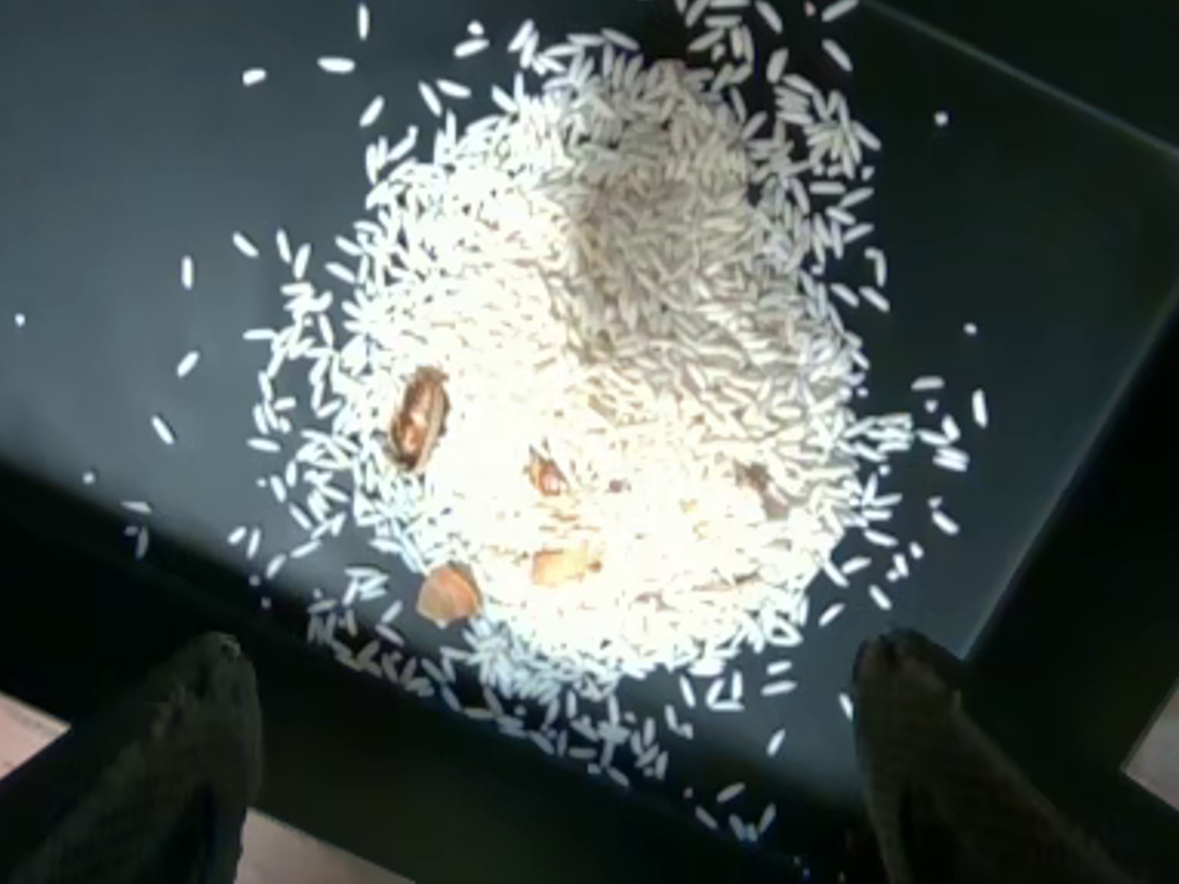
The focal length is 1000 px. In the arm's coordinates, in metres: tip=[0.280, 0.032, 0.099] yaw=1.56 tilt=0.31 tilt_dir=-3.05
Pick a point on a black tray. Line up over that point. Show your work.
Black tray: pixel (1165, 174)
Where the gripper would land: (558, 429)
Gap right in the picture ≈ 0.114 m
Gap up in the picture ≈ 0.051 m
Picture right, in the arm's axes = (cos(yaw), sin(yaw)) = (cos(1.56), sin(1.56)) = (0.011, 1.000)
Picture up, in the arm's axes = (-sin(yaw), cos(yaw)) = (-1.000, 0.011)
Move = gap right * picture right + gap up * picture up = 0.114 * (0.011, 1.000) + 0.051 * (-1.000, 0.011) = (-0.050, 0.115) m
New position = tip + move = (0.280, 0.032) + (-0.050, 0.115) = (0.230, 0.147) m
Distance to move = sqrt((-0.050)^2 + 0.115^2) = 0.125 m
Lined up already (within 0.02 m)? 0.125 >= 0.02, so no
